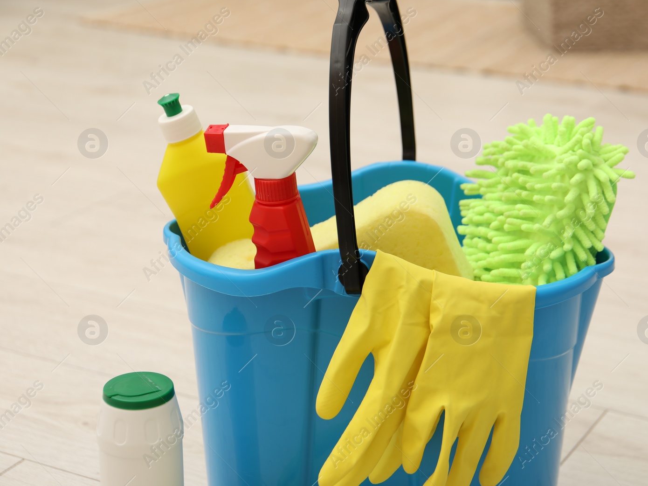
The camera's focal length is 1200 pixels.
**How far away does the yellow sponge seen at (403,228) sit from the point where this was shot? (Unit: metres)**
Approximately 1.102 m.

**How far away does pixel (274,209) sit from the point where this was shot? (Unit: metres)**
Approximately 1.052 m.

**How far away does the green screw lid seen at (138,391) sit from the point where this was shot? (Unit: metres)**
Approximately 1.046 m.

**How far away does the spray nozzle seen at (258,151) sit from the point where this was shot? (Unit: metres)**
Approximately 1.039 m.

